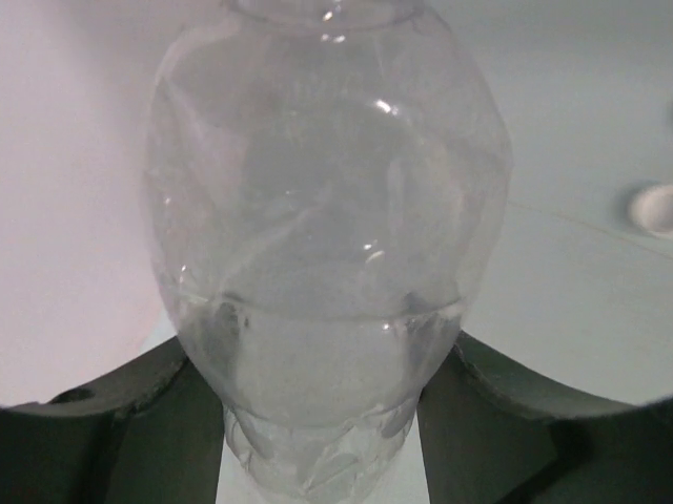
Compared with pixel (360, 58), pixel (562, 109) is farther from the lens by 2.0 in.
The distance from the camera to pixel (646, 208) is 11.0 in.
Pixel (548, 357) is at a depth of 11.8 in.
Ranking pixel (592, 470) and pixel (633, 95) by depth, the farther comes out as pixel (633, 95).
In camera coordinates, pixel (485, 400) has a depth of 2.8 in.
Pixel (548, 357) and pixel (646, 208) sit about 4.4 in from each other.
